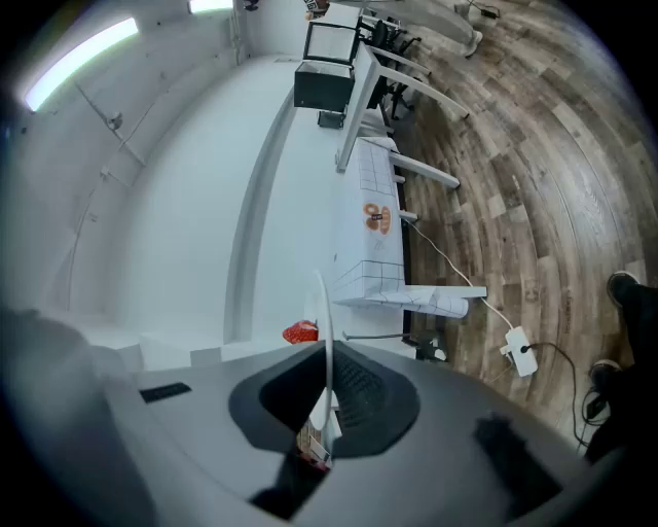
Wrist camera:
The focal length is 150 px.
What distance is the spot at pixel (333, 262) from the camera at, in m?
1.017
Give me the depth of the spot at pixel (373, 222). In m, please.
0.466
Less than 0.3 m from the camera: is that where the spot at pixel (405, 157) is? Reply YES or NO.
NO
distance camera the spot at pixel (227, 167)
In m, please.
1.023
Which is nearer to us in this shot, the spot at pixel (411, 339) or the spot at pixel (326, 179)?
spot at pixel (411, 339)
What distance is there between the spot at pixel (373, 222) and the spot at pixel (335, 187), in m?
0.811
